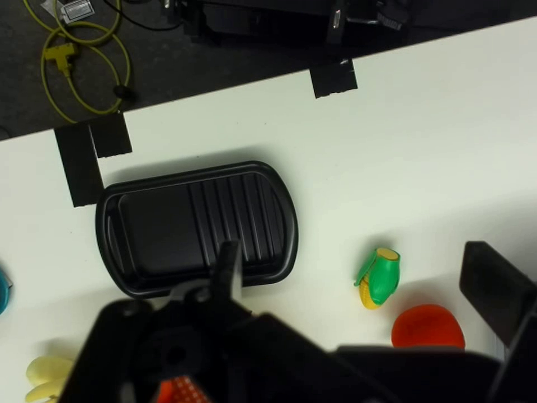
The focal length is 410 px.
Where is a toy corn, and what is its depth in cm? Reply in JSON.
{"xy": [379, 277], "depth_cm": 47.1}
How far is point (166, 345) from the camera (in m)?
0.112
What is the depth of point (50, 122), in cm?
138.3
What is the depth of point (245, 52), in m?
1.255
